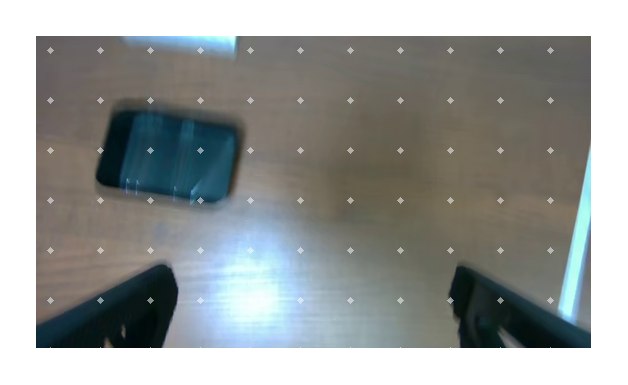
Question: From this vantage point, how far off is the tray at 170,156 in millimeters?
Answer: 443 millimetres

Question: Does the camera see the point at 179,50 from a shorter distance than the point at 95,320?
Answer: No

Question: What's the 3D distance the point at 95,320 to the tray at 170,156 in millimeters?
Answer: 424 millimetres

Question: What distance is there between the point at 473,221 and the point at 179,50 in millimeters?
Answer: 574 millimetres

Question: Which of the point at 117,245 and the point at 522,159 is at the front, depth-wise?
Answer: The point at 117,245

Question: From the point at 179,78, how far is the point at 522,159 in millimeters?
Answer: 608 millimetres

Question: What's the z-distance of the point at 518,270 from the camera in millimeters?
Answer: 471 millimetres

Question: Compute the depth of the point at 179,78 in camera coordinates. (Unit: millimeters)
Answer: 466 millimetres

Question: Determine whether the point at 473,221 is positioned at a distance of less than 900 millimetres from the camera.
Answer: Yes

